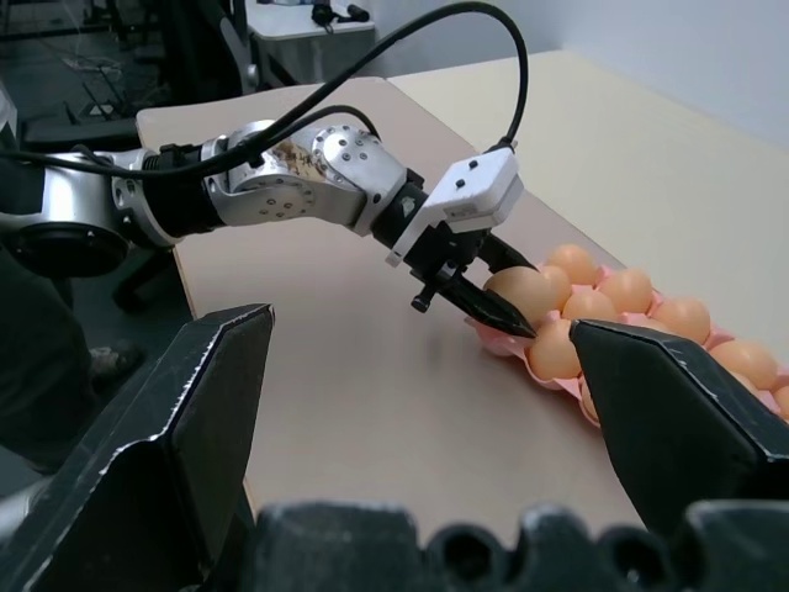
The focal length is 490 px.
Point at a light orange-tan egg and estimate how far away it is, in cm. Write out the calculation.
Location: (571, 258)
Edge pixels: (555, 249), (596, 279)
Size in the image = √((596 - 555)² + (279 - 249)²) = 51 px
True size ≈ 4.1 cm
Depth = focal length × true size / size in the image = 490 × 4.1 / 51 = 39.4 cm
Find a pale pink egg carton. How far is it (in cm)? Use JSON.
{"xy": [506, 345], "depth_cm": 36.1}
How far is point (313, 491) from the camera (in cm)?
29.7
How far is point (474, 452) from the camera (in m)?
0.321
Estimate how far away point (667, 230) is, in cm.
51.3
